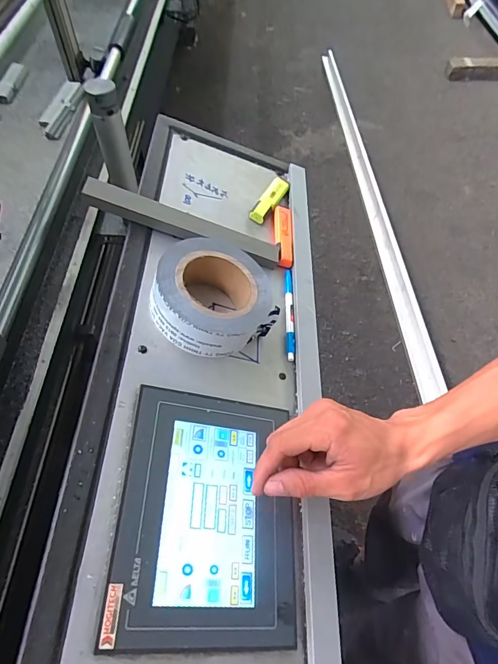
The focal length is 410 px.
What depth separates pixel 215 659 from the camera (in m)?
0.303

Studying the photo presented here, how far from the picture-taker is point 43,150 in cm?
162.5

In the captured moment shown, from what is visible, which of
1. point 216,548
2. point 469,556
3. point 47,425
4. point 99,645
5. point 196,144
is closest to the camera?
point 99,645

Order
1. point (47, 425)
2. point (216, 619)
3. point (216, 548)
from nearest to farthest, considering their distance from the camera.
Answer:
point (216, 619) → point (216, 548) → point (47, 425)

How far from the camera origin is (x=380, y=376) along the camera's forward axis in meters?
1.601

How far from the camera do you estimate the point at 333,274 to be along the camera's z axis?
6.220 feet

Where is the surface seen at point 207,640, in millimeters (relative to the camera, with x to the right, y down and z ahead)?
(-32, 238, 301)

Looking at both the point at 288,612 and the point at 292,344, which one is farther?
the point at 292,344

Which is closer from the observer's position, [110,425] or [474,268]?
[110,425]

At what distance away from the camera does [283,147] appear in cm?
256.3

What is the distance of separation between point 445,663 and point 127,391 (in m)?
0.497

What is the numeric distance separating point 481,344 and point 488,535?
4.891 feet

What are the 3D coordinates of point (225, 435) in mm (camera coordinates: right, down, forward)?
(-24, 104, 403)

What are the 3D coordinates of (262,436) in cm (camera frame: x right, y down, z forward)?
(1.4, 10.8, 41.3)

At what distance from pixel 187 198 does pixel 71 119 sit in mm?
1520

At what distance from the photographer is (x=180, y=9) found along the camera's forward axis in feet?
7.463

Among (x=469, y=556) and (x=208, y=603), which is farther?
(x=469, y=556)

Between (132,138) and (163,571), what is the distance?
172.3 centimetres

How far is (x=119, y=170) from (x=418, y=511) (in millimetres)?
1034

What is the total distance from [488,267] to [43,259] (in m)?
1.912

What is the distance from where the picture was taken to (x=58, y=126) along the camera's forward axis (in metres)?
1.723

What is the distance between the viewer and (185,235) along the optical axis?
1.718ft

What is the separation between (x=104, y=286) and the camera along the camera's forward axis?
4.015ft
